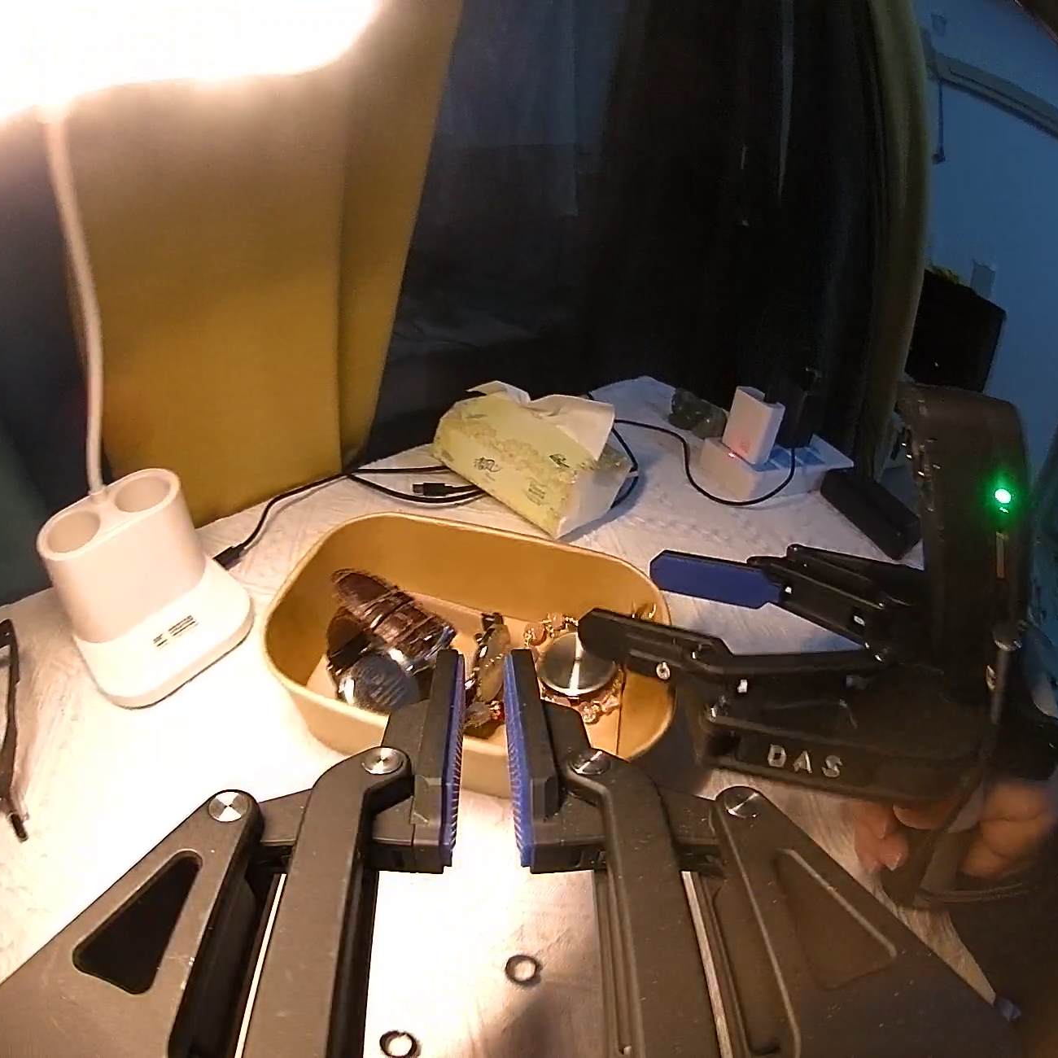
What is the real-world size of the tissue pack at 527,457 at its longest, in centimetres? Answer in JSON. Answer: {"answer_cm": 12.6}
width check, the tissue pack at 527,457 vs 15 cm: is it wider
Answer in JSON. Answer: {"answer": false}
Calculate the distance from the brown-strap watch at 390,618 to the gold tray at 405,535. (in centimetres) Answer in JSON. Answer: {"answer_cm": 9.3}
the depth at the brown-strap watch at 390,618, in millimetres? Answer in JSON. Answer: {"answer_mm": 165}
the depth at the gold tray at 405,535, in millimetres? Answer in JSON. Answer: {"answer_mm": 253}
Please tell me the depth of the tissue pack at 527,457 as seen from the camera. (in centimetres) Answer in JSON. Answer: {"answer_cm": 31.5}
